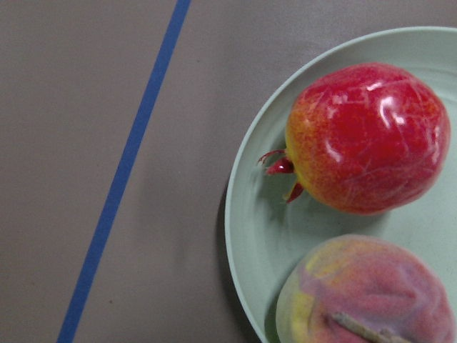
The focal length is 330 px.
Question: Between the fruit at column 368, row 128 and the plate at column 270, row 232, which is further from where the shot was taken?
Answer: Ranking the plate at column 270, row 232 and the fruit at column 368, row 128 by depth, the farther comes out as the plate.

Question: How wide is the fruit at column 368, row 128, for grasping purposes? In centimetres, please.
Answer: The real-world width of the fruit at column 368, row 128 is close to 7.8 cm.

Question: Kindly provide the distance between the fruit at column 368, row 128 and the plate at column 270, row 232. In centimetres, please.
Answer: Straight-line distance, the fruit at column 368, row 128 to the plate at column 270, row 232: 9.0 cm.

